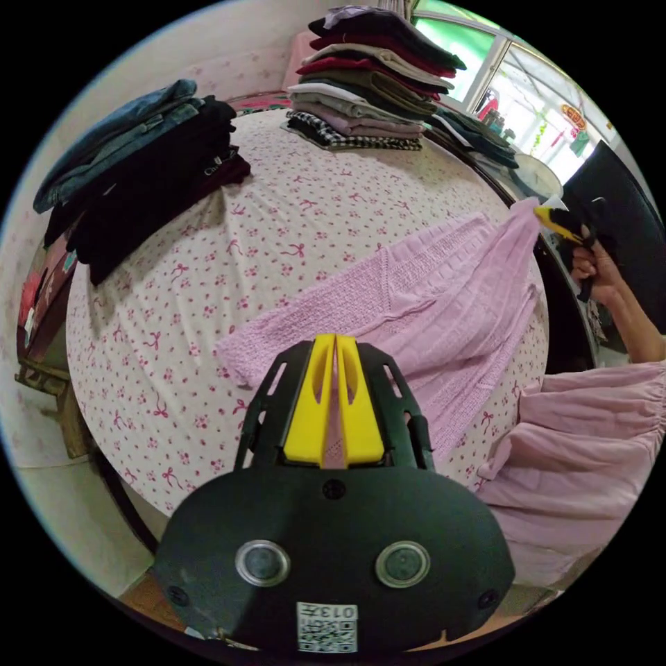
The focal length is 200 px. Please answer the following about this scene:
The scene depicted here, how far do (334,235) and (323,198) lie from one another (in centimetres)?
10.6

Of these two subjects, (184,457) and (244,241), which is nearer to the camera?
(184,457)

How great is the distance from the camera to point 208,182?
0.891 feet

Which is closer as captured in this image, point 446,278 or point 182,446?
point 182,446

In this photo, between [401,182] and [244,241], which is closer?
[244,241]

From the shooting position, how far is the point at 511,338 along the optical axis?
28.0 centimetres

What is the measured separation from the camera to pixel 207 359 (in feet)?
0.741

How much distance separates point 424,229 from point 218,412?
449 mm

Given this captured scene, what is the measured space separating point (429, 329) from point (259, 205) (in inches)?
14.49

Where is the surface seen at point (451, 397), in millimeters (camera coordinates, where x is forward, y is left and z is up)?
(230, -156, -78)

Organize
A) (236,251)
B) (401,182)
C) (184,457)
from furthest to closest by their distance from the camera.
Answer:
(401,182), (236,251), (184,457)

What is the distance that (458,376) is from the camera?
23.8cm

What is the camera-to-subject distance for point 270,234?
11.28 inches

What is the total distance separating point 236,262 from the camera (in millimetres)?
265

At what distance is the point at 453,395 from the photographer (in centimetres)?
23.1

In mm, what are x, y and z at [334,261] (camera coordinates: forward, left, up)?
(288, 2, 119)

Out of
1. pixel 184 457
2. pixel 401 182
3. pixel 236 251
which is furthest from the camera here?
pixel 401 182

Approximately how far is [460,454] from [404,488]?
29.3cm

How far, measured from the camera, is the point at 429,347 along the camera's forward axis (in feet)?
0.758

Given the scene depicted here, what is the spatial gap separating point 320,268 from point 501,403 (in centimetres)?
39.6

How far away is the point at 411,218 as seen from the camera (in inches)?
13.51

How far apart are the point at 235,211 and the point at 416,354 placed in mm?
395

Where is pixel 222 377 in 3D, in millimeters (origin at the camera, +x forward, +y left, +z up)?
(223, 146, -49)
